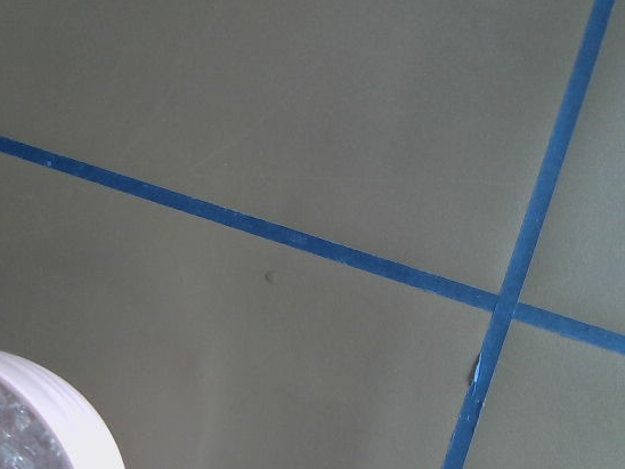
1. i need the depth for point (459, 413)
About 29.1 cm
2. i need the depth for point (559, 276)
About 29.0 cm
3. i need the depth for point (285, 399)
About 30.3 cm
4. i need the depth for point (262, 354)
About 30.6 cm
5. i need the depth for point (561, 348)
About 28.7 cm
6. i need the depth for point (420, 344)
About 29.6 cm
